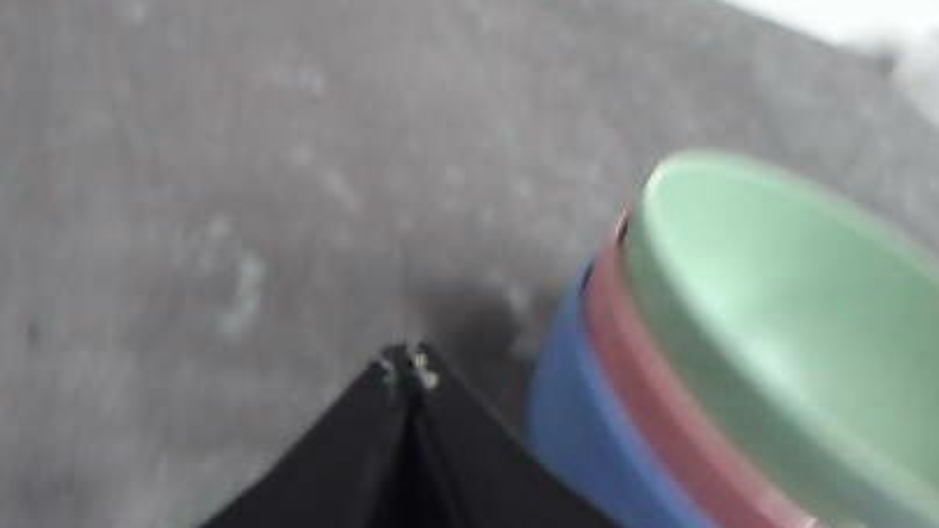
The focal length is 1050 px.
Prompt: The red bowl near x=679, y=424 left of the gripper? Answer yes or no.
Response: no

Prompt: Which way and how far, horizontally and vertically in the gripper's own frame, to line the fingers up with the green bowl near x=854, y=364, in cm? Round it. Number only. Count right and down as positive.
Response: (15, 12)

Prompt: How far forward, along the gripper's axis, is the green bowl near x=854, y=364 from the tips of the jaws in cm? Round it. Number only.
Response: 20

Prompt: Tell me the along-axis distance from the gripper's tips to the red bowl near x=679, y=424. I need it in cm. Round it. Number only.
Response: 10

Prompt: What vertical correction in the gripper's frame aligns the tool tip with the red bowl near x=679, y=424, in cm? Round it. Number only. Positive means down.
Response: 7

